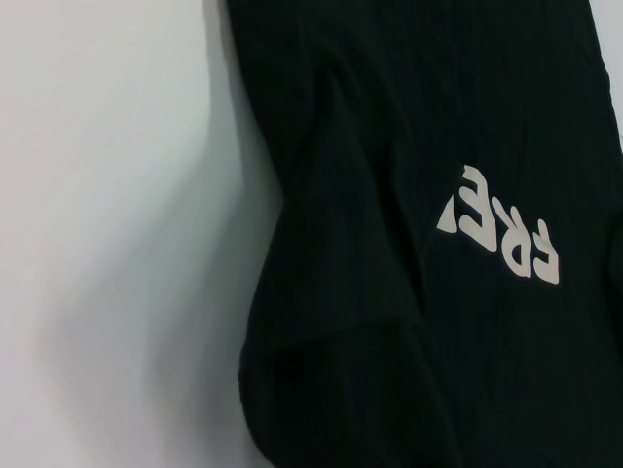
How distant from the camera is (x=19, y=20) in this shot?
0.641ft

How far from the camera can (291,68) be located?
25.7 cm

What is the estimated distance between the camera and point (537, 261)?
364mm

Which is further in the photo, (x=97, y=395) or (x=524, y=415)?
(x=524, y=415)

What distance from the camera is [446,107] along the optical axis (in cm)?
35.3

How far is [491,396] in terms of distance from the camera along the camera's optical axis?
0.293 m

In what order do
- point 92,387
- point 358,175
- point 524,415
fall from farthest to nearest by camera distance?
point 524,415 > point 358,175 > point 92,387

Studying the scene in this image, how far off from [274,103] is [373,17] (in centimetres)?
10.6

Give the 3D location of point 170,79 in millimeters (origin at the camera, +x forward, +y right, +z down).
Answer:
(230, -52, -61)

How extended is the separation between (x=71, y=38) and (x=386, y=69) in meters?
0.158

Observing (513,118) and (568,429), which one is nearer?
(568,429)

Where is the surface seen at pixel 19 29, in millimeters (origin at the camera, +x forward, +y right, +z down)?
(194, -92, -67)

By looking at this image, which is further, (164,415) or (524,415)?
(524,415)

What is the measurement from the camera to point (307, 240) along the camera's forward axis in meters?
0.217

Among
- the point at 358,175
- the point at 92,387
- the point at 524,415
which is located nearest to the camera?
the point at 92,387

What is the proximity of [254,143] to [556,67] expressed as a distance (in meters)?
0.352

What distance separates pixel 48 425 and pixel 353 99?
0.617ft

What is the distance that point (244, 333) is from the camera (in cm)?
21.6

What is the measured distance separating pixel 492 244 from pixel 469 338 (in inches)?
2.43

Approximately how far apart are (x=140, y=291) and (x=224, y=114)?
3.39 inches

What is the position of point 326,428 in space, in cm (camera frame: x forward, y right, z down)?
(19.9, 0.7, 6.4)

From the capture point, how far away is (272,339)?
0.194 metres

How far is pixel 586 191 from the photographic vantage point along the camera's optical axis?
1.526 feet
